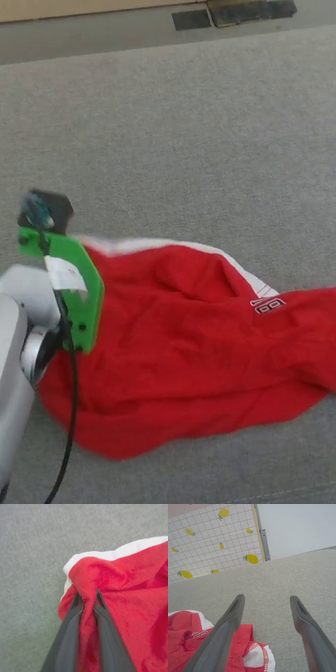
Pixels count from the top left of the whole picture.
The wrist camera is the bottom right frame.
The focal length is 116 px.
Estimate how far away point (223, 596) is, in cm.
30.3
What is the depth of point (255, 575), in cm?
36.4
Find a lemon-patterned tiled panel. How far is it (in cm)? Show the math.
Position in the image: (183, 550)
Edges: (177, 516), (191, 573)
Size in pixels = √((191 − 177)² + (573 − 516)²) = 59 px
Physical size ≈ 42.0 cm
Distance from the camera = focal length × physical size / size in pixels = 116 × 42.0 / 59 = 82.6 cm
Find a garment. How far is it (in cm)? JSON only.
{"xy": [172, 639], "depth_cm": 17.5}
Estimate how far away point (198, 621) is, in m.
0.216
